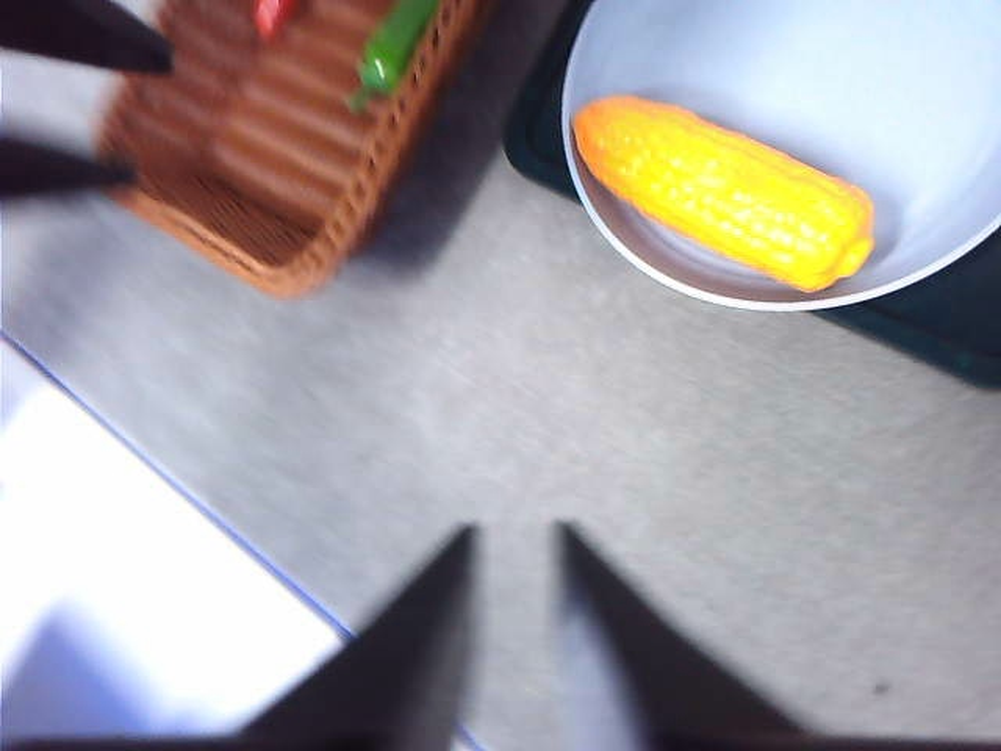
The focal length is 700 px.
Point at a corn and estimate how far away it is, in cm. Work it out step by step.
Pixel: (729, 190)
Opposite edges: (574, 123), (867, 257)
Span in the image = √((867 - 574)² + (257 - 123)²) = 322 px
True span ≈ 13.7 cm
Depth = focal length · true span / span in the image = 700 · 13.7 / 322 = 29.8 cm
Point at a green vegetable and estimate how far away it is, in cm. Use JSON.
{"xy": [394, 39], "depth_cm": 35.6}
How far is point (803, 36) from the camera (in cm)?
32.1
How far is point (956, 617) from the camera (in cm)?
27.9
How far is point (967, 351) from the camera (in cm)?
28.5
